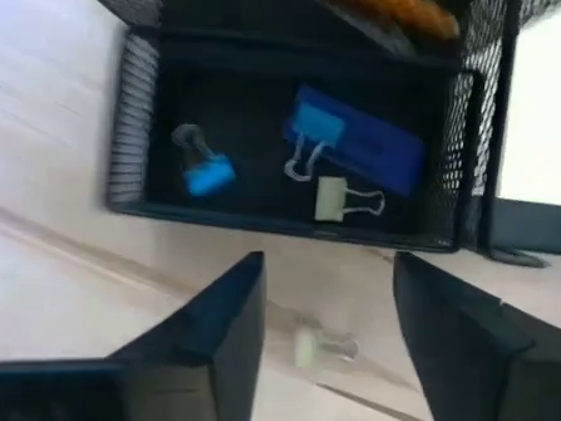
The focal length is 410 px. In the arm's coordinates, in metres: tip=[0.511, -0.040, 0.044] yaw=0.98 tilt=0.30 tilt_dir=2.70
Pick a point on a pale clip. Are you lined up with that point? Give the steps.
Pale clip: pixel (343, 201)
Where the gripper would land: (333, 241)
Offset right in the picture ~ 0.004 m
Offset up in the picture ~ 0.016 m
Picture right, in the arm's axes = (cos(yaw), sin(yaw)) = (cos(0.98), sin(0.98)) = (0.557, 0.830)
Picture up, in the arm's axes = (-sin(yaw), cos(yaw)) = (-0.830, 0.557)
Move = offset right * picture right + offset up * picture up = 0.004 * (0.557, 0.830) + 0.016 * (-0.830, 0.557) = (-0.011, 0.012) m
Goal = tip + move = (0.511, -0.040) + (-0.011, 0.012) = (0.500, -0.028) m
Distance to move = sqrt((-0.011)**2 + 0.012**2) = 0.016 m
Lined up (within 0.02 m)? 0.016 < 0.02, so yes
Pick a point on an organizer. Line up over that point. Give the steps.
Organizer: pixel (290, 138)
Where the gripper would land: (333, 241)
Offset right in the picture ~ -0.016 m
Offset up in the picture ~ 0.039 m
Picture right, in the arm's axes = (cos(yaw), sin(yaw)) = (cos(0.98), sin(0.98)) = (0.557, 0.830)
Picture up, in the arm's axes = (-sin(yaw), cos(yaw)) = (-0.830, 0.557)
Move = offset right * picture right + offset up * picture up = -0.016 * (0.557, 0.830) + 0.039 * (-0.830, 0.557) = (-0.041, 0.008) m
Goal = tip + move = (0.511, -0.040) + (-0.041, 0.008) = (0.470, -0.032) m
Distance to move = sqrt((-0.041)**2 + 0.008**2) = 0.042 m
Already lined up (within 0.02 m)? 0.042 >= 0.02, so no
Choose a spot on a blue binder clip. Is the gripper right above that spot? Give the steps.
Blue binder clip: pixel (321, 126)
Where the gripper would land: (333, 241)
Offset right in the picture ~ -0.005 m
Offset up in the picture ~ 0.044 m
Picture right, in the arm's axes = (cos(yaw), sin(yaw)) = (cos(0.98), sin(0.98)) = (0.557, 0.830)
Picture up, in the arm's axes = (-sin(yaw), cos(yaw)) = (-0.830, 0.557)
Move = offset right * picture right + offset up * picture up = -0.005 * (0.557, 0.830) + 0.044 * (-0.830, 0.557) = (-0.039, 0.020) m
Goal = tip + move = (0.511, -0.040) + (-0.039, 0.020) = (0.472, -0.020) m
Distance to move = sqrt((-0.039)**2 + 0.020**2) = 0.044 m
Lined up (within 0.02 m)? 0.044 >= 0.02, so no
